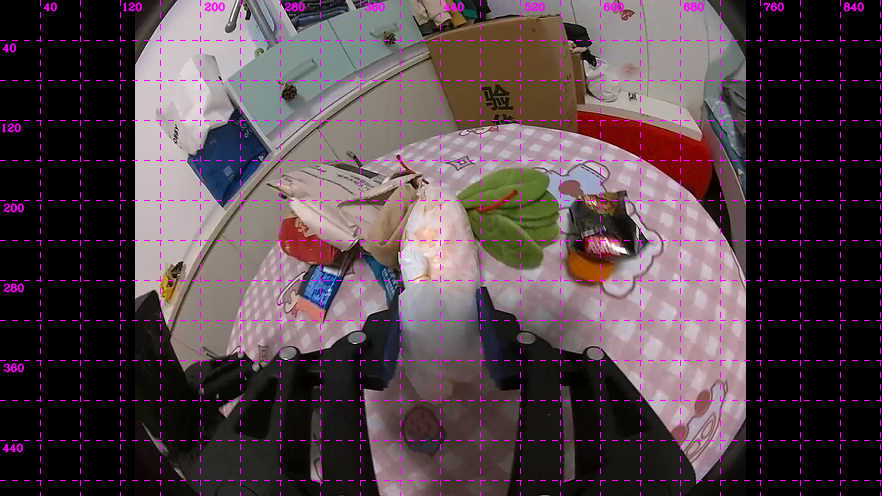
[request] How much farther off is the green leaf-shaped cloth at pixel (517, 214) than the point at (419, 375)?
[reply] roughly 5.0 cm
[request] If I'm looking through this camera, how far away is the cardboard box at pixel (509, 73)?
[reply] roughly 59.2 cm
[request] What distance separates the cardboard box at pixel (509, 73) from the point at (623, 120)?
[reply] roughly 61.0 cm
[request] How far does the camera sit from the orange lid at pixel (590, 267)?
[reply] roughly 11.1 cm
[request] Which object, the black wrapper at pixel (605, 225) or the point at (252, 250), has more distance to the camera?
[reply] the point at (252, 250)
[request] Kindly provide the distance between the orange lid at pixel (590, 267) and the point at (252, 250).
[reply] roughly 67.5 cm
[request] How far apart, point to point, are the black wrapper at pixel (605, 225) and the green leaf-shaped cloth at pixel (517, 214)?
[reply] roughly 5.5 cm
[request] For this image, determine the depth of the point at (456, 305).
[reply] roughly 10.1 cm
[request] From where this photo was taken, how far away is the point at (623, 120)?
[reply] roughly 72.0 cm
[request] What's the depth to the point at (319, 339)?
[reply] roughly 16.3 cm
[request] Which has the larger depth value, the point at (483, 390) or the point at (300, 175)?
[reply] the point at (300, 175)
